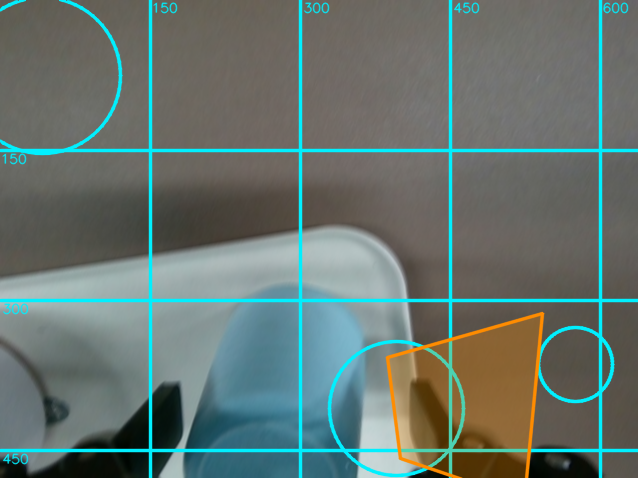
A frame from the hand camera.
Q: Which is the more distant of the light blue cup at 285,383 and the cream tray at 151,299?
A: The cream tray
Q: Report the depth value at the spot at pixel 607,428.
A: 21.6 centimetres
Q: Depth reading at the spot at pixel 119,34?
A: 17.4 centimetres
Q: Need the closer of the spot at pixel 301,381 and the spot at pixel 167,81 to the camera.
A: The spot at pixel 301,381
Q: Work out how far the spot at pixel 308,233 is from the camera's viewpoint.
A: 19.0 centimetres
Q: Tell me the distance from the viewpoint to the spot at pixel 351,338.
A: 18.1 centimetres
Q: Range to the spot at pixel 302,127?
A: 18.3 centimetres
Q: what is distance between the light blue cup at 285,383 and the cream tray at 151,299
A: 10.8 centimetres
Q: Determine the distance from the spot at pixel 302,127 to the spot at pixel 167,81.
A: 6.6 centimetres
